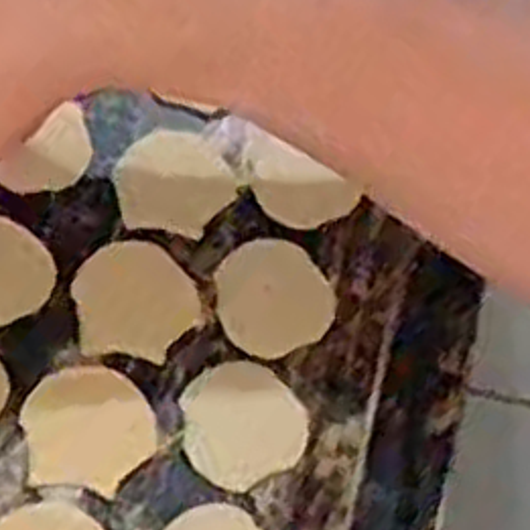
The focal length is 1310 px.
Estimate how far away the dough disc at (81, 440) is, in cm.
33.3
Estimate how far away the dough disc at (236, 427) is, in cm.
33.7
